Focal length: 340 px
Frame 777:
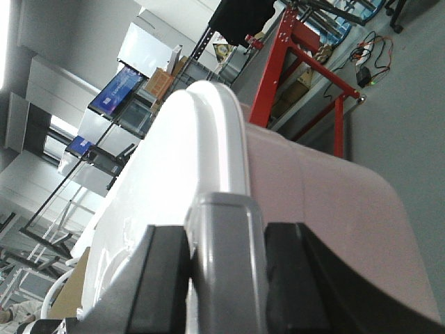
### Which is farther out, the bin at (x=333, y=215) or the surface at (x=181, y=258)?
bin at (x=333, y=215)

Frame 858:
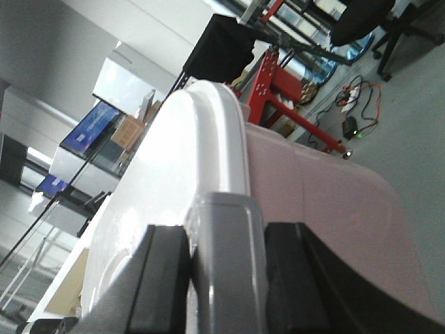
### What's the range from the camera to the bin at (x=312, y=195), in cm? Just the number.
14.5

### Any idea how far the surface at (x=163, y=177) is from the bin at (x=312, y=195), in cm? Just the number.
6.9

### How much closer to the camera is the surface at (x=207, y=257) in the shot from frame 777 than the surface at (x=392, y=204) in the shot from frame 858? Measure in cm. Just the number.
13.5

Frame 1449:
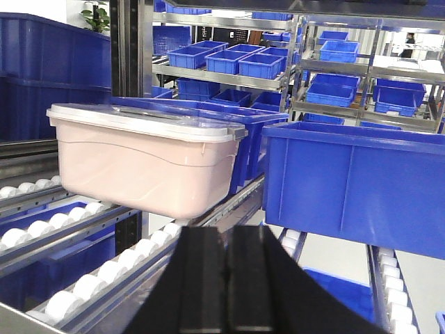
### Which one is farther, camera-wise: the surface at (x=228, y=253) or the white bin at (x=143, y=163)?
white bin at (x=143, y=163)

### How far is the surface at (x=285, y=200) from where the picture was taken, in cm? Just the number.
57.8

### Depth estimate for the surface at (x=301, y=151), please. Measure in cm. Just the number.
55.0

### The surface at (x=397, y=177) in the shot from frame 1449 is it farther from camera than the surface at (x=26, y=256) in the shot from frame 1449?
Yep.

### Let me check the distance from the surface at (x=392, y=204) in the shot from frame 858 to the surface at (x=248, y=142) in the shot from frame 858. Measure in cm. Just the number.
14.4

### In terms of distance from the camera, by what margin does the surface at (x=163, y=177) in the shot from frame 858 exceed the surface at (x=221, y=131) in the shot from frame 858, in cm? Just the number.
2.7

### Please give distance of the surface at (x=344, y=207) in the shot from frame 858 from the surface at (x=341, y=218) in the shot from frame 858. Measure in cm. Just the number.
0.5

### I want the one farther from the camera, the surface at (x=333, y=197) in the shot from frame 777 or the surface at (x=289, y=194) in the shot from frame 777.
surface at (x=333, y=197) in the shot from frame 777

